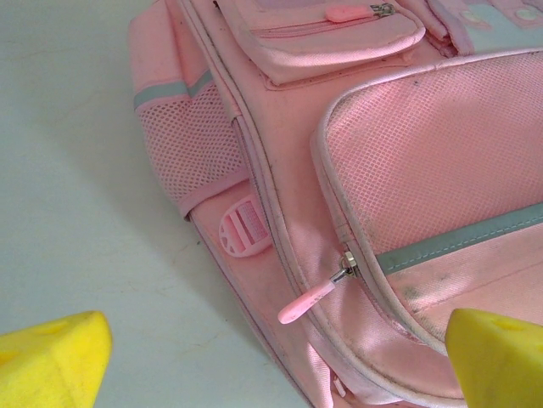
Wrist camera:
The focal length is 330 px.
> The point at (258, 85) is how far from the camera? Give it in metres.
0.186
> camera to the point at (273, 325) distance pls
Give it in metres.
0.193
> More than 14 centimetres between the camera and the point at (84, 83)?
Yes.
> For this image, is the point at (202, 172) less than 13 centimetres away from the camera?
No.
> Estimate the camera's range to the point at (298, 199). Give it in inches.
6.7
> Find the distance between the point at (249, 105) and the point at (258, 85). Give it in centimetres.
1.3
